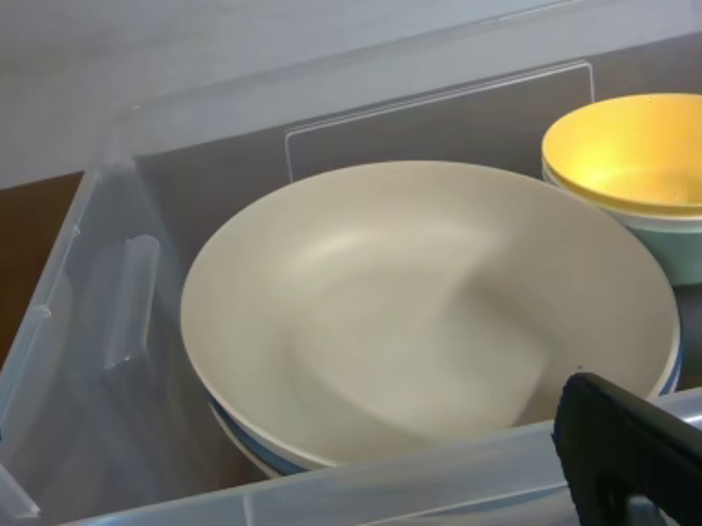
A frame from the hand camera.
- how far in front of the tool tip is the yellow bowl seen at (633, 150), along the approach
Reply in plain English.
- In the pointing direction, the distance still to close between the jaws and the yellow bowl seen at (633, 150) is 27 cm.
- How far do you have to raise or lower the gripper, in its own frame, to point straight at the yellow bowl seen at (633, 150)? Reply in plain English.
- The up/down offset of the yellow bowl seen at (633, 150) from the tool axis, in the end effector's frame, is 6 cm down.
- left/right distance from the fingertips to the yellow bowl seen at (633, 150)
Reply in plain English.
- The side offset from the fingertips to the yellow bowl seen at (633, 150) works out to 22 cm to the right.
